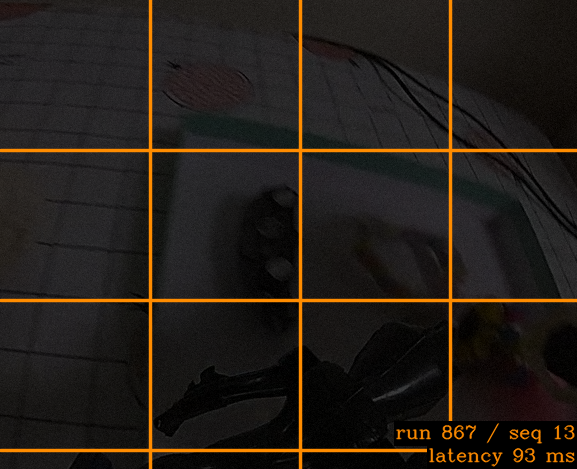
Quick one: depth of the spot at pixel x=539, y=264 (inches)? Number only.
11.3
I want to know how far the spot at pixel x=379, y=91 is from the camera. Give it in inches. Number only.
16.4
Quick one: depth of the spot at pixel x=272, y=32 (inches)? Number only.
17.0
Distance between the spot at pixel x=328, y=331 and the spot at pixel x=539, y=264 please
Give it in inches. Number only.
6.3
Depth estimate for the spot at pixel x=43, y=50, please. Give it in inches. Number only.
12.8
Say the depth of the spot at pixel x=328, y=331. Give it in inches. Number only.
9.0
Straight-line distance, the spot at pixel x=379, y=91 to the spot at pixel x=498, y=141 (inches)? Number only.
4.8
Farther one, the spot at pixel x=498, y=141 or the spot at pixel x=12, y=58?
spot at pixel x=498, y=141
